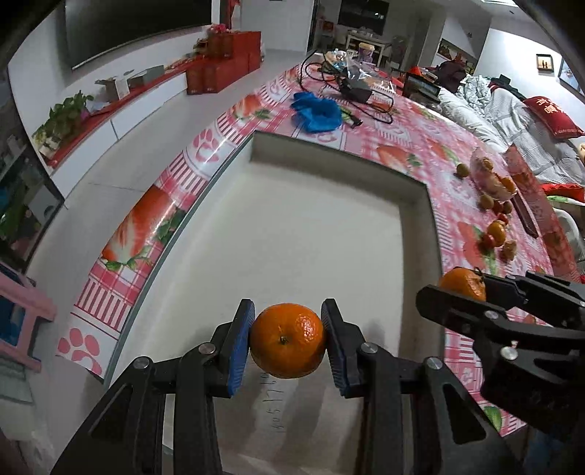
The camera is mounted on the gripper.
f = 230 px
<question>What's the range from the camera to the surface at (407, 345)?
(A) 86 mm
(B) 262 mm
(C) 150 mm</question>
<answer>C</answer>
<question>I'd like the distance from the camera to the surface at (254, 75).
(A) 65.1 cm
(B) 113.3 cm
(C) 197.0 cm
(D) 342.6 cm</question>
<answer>C</answer>
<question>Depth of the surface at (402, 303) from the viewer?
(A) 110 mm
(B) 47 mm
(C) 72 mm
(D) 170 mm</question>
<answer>D</answer>
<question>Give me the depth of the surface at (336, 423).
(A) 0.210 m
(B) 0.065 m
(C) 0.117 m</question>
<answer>C</answer>
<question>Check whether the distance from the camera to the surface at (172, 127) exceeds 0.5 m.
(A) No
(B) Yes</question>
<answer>B</answer>
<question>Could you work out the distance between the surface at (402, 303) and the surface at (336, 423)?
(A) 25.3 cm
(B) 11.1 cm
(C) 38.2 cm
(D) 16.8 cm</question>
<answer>B</answer>
